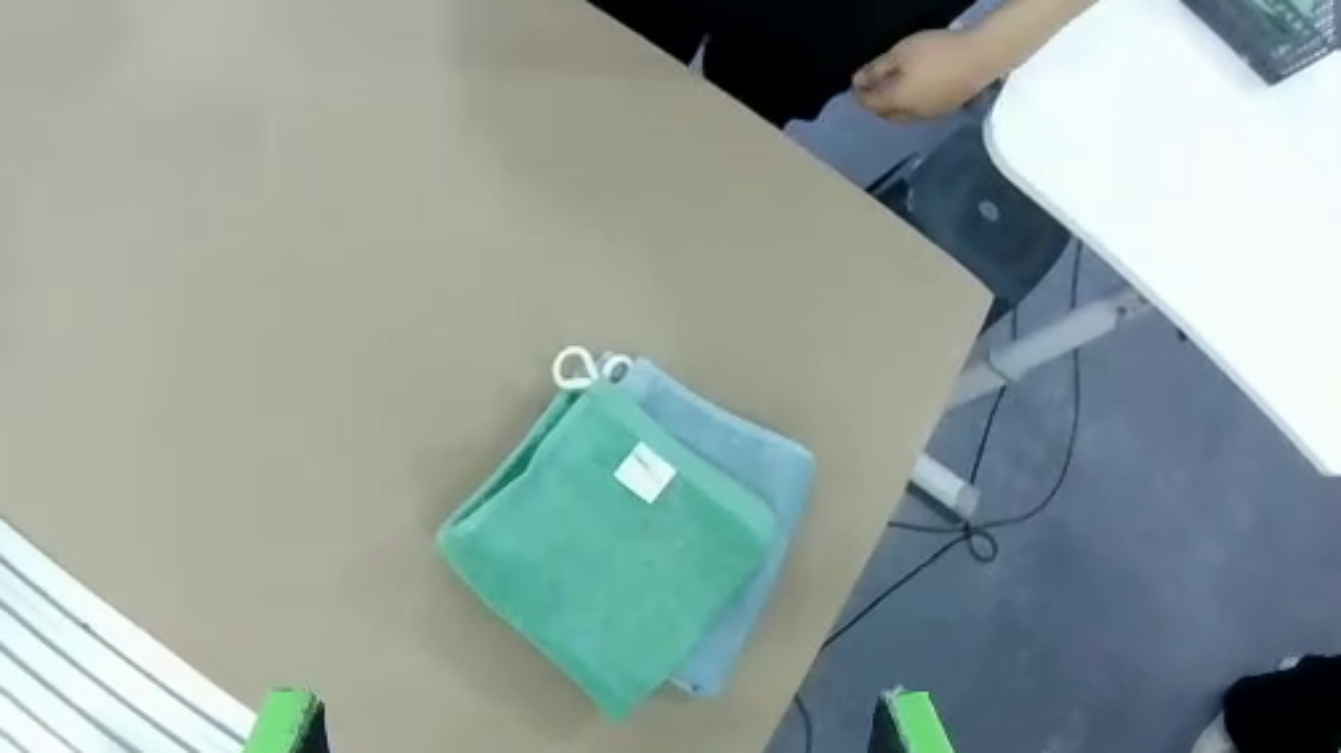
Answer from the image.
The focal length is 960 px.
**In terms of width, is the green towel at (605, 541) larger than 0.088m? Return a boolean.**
true

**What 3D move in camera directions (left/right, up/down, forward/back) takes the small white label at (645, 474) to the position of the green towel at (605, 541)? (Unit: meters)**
left 0.026, down 0.041, back 0.025

